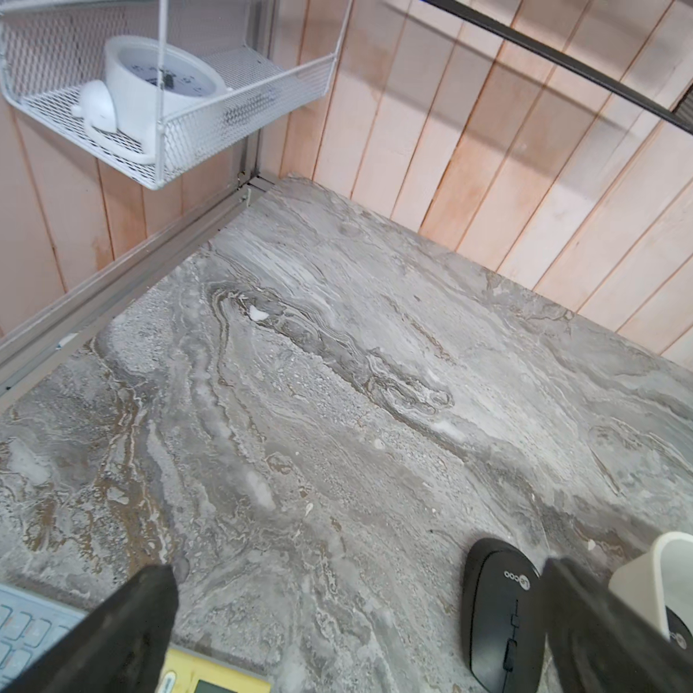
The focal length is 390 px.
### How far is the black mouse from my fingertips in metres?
About 0.228 m.

